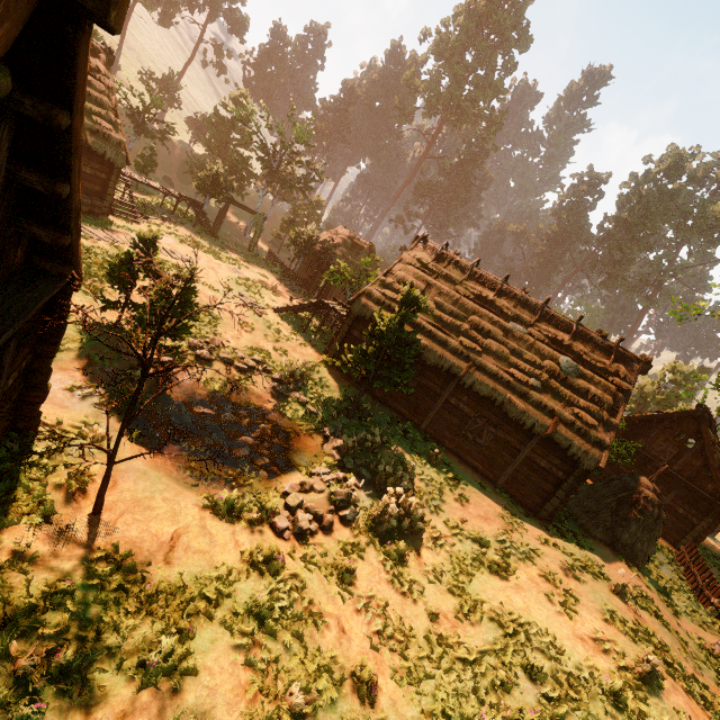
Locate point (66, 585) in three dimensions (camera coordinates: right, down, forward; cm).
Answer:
(-457, 352, 561)

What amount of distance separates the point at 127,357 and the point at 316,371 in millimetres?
7969

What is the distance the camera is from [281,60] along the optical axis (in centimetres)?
5941

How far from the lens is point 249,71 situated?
196 feet

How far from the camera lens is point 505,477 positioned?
15477 mm

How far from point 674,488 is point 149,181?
132 feet

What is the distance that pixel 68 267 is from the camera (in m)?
6.07

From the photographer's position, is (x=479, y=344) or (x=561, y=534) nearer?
(x=561, y=534)

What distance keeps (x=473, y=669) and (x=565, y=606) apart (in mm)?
3586

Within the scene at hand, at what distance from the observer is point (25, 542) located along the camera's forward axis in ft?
19.6

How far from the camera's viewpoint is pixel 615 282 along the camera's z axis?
209 ft

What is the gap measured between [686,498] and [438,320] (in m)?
20.1

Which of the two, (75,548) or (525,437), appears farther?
(525,437)

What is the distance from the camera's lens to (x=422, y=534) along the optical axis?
11.5m

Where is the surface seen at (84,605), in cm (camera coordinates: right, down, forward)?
(-435, 389, 569)

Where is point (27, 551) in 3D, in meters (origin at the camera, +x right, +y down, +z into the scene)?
(-5.42, 3.13, 5.87)

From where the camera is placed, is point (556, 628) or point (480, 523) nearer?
point (556, 628)

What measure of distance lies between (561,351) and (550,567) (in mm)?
9393

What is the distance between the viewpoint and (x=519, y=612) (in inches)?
355

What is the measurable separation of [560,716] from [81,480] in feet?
34.1

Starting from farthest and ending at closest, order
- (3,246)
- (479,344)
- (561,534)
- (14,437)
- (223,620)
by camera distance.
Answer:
(479,344)
(561,534)
(14,437)
(223,620)
(3,246)

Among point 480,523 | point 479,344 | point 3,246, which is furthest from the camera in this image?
point 479,344

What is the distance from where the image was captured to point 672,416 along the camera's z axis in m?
23.3
